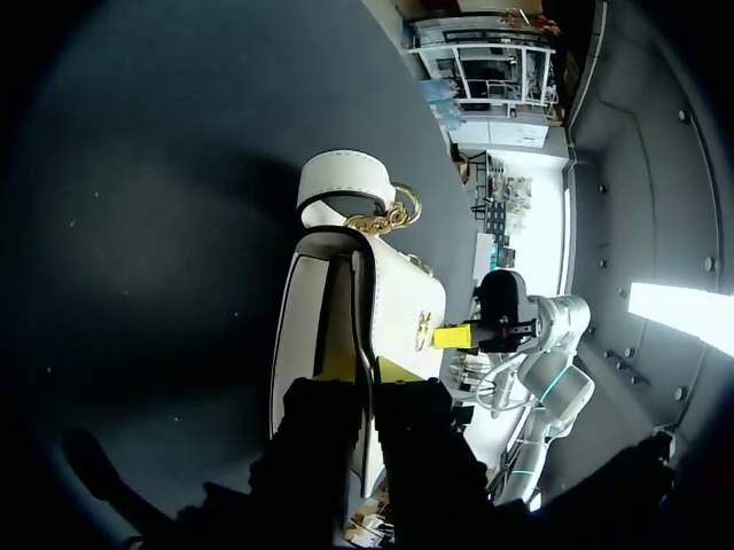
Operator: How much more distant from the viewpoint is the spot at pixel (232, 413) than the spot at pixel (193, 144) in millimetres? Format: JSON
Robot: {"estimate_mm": 27}
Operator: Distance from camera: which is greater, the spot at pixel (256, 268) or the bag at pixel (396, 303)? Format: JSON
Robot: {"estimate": "bag at pixel (396, 303)"}
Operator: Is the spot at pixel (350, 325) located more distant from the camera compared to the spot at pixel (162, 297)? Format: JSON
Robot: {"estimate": true}
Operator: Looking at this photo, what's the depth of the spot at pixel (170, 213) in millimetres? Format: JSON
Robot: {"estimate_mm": 65}
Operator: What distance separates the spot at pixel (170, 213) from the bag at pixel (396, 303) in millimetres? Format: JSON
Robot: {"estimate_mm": 122}
